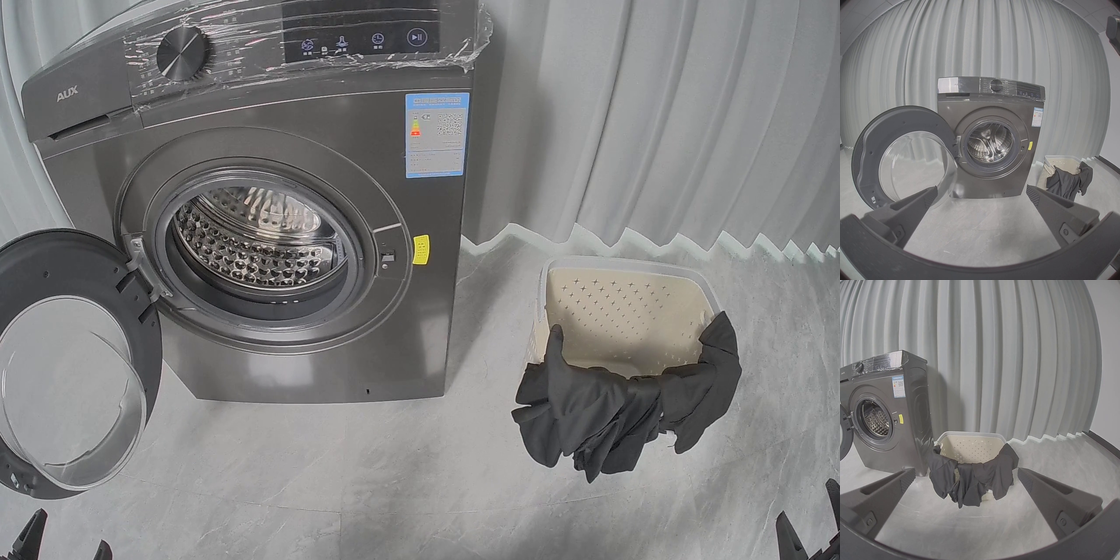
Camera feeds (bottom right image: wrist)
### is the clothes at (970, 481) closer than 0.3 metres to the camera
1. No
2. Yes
1

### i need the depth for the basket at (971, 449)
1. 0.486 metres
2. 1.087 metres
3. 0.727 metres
3

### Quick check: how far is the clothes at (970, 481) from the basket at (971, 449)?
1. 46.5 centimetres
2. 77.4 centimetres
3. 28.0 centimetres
3

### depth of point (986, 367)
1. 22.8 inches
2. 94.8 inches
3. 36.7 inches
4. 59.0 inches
3

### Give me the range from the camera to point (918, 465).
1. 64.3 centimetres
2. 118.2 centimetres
1

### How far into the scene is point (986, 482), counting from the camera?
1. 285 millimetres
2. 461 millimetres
2

